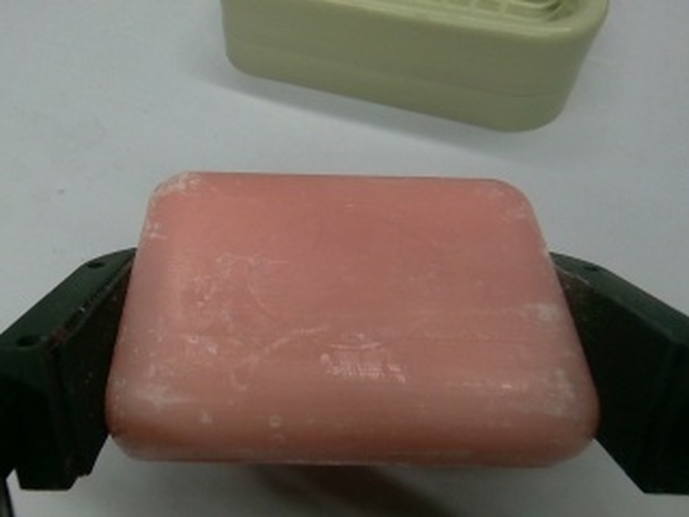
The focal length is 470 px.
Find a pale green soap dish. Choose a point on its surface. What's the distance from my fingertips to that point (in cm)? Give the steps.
Where the fingertips would meet: at (333, 285), depth ≈ 11.2 cm
Pale green soap dish: at (423, 50), depth ≈ 13.9 cm
Forward = object depth − fingertip depth = 13.9 − 11.2 = 2.7 cm
Right of the fingertips ≈ 2.9 cm
Down from the fingertips ≈ -6.8 cm
Total distance = √(forward² + right² + down²) = √(2.7² + 2.9² + (-6.8)²) = 7.9 cm
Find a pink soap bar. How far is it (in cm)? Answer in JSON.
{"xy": [354, 317], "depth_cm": 7.3}
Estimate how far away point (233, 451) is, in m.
0.07
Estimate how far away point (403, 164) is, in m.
0.15
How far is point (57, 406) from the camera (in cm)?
6.5
